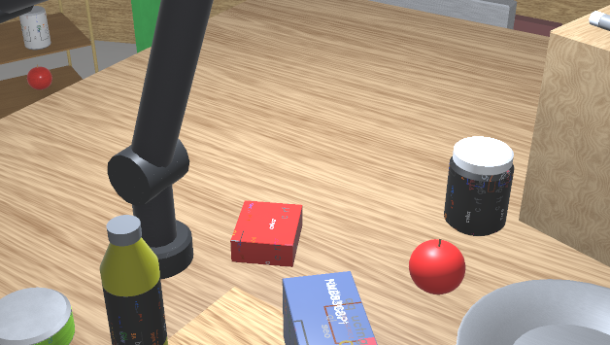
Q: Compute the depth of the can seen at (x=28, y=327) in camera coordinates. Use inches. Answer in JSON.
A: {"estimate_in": 29.7}
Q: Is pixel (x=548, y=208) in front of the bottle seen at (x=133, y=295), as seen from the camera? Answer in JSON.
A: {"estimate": false}
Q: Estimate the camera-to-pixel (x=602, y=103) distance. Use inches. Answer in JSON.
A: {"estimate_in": 32.5}
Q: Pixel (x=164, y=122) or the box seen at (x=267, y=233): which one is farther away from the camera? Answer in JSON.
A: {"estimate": "box seen at (x=267, y=233)"}
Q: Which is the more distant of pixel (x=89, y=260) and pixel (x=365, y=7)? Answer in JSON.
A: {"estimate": "pixel (x=365, y=7)"}
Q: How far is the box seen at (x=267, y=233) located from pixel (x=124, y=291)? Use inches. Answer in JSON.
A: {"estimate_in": 8.9}
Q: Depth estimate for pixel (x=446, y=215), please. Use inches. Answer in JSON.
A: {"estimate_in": 37.5}
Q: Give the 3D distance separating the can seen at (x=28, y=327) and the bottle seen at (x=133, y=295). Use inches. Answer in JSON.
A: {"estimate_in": 5.0}
